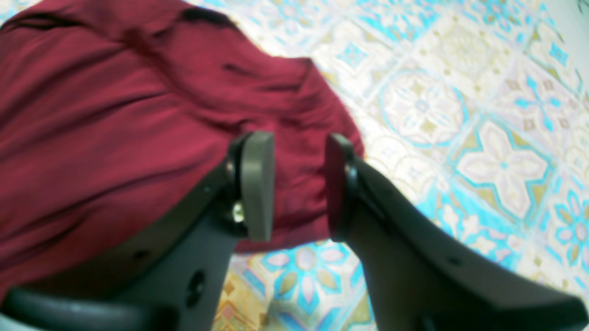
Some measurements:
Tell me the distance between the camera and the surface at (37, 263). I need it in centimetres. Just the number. 16.9
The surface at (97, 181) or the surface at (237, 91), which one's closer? surface at (97, 181)
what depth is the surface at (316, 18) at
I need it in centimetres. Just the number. 27.7
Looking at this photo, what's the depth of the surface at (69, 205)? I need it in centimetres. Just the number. 17.8
